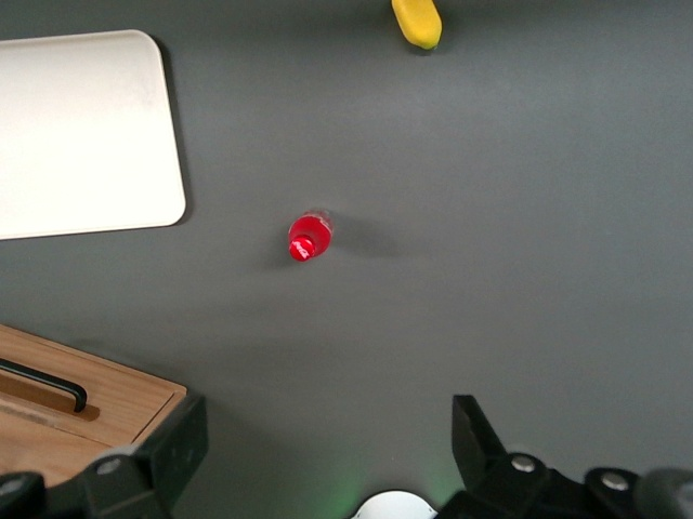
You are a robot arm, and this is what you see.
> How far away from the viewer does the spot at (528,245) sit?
25.2 inches.
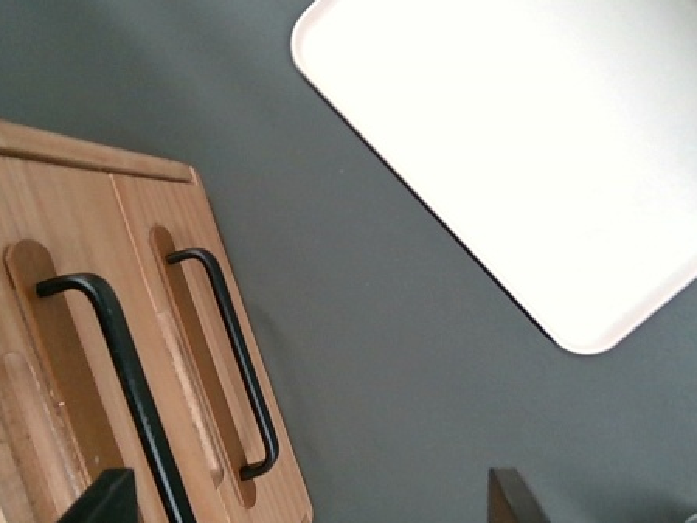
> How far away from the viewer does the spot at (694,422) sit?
20.0 inches.
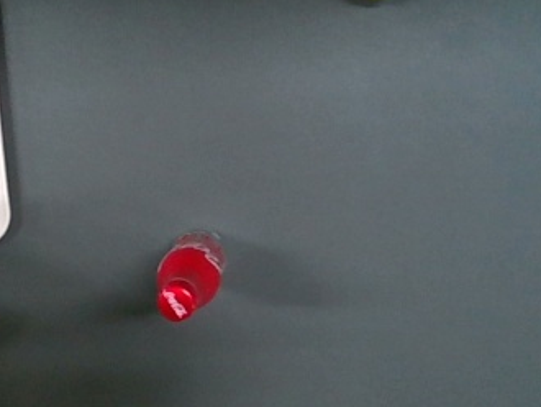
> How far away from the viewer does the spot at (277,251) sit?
24.9 inches.
